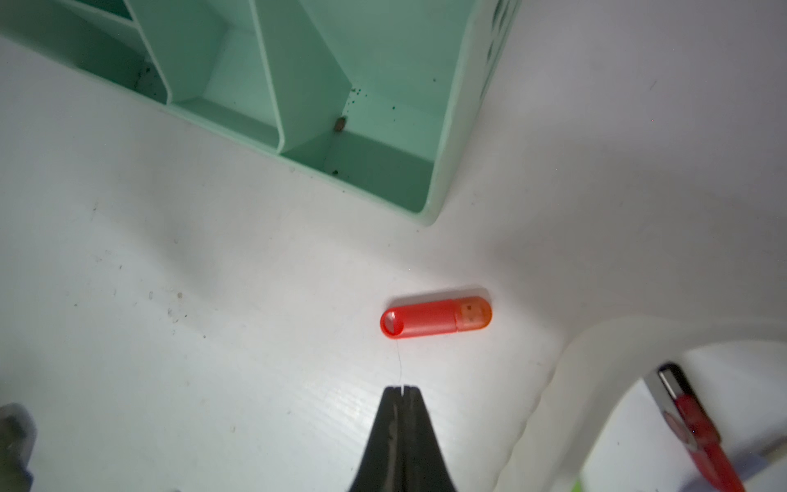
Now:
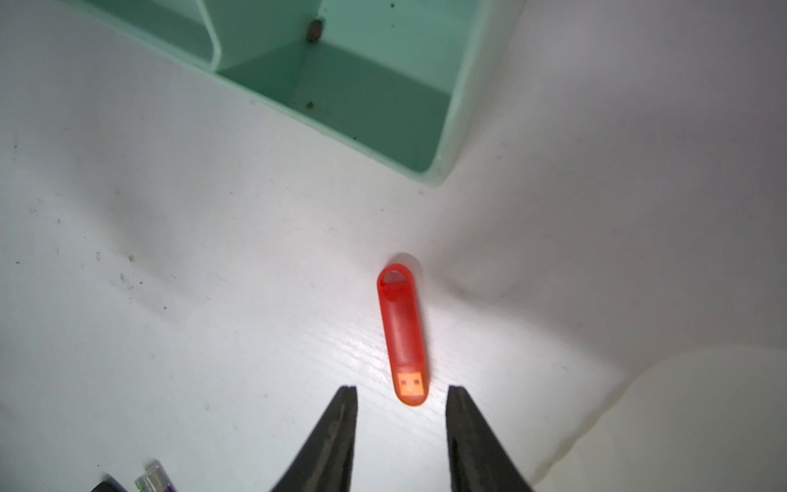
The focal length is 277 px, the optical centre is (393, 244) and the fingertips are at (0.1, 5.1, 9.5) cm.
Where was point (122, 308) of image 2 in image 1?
[165, 339]
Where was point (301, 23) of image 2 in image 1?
[331, 120]
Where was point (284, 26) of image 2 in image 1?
[321, 122]
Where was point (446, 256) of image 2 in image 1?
[439, 279]
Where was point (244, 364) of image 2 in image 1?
[271, 383]
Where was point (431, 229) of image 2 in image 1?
[426, 258]
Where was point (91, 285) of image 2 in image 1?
[139, 321]
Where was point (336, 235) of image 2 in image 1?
[353, 267]
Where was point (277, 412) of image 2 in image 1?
[298, 428]
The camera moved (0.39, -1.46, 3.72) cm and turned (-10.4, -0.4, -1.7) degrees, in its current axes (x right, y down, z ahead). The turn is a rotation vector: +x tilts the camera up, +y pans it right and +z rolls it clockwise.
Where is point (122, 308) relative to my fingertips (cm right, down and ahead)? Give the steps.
Match in image 1: (165, 339)
Lens distortion: small
With the camera's turn undone = (165, 339) rotated by (10.4, 0.4, 1.7) degrees = (176, 279)
Shift in x = 176 - 122 = 54 px
Pixels from centre = 176 - 393 = -217 px
Depth = (focal length * move right - pixels from centre * move ahead) / shift = (277 * 0.39 - (-217) * 3.72) / 54 = (108.03 - (-807.24)) / 54 = 915.27 / 54 = 16.9 cm
Right of the camera: about -16.7 cm
Down from the camera: about 3.6 cm
Offset = (right, down, depth) - fingertips = (-16.7, 3.6, 16.9) - (0.1, 5.1, 9.5) = (-16.8, -1.5, 7.4) cm
Is that point where the fingertips would close? no
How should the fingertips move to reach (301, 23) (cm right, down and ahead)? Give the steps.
Match in image 1: (331, 120)
Lens distortion: small
With the camera's turn undone = (331, 120) rotated by (10.4, 0.4, 1.7) degrees = (331, 52)
Shift in x = 331 - 301 = 30 px
Pixels from centre = 331 - 393 = -62 px
Depth = (focal length * move right - pixels from centre * move ahead) / shift = (277 * 0.39 - (-62) * 3.72) / 30 = (108.03 - (-230.64)) / 30 = 338.67 / 30 = 11.3 cm
Right of the camera: about -3.8 cm
Down from the camera: about -8.5 cm
Offset = (right, down, depth) - fingertips = (-3.8, -8.5, 11.3) - (0.1, 5.1, 9.5) = (-3.9, -13.6, 1.8) cm
Is that point where the fingertips would close? no
